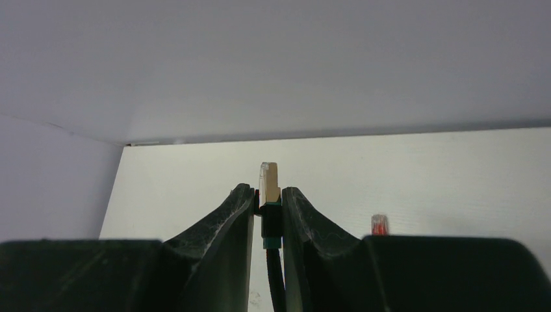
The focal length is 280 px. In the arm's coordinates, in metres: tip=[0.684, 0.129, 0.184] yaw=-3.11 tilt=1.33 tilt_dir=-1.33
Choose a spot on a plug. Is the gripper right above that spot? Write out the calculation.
Plug: pixel (269, 177)
Spot straight below the gripper: (267, 190)
Gap right in the image ≈ 0.005 m
Gap up in the image ≈ 0.005 m
Image right, in the arm's axes = (cos(yaw), sin(yaw)) = (cos(-3.11), sin(-3.11)) = (-1.000, -0.032)
Image up, in the arm's axes = (-sin(yaw), cos(yaw)) = (0.032, -1.000)
Move = gap right * image right + gap up * image up = 0.005 * (-1.000, -0.032) + 0.005 * (0.032, -1.000) = (-0.005, -0.005) m
New position = tip + move = (0.684, 0.129) + (-0.005, -0.005) = (0.679, 0.124) m
Length of the move = sqrt((-0.005)^2 + (-0.005)^2) = 0.007 m
Lined up (within 0.02 m)? 0.007 < 0.02, so yes
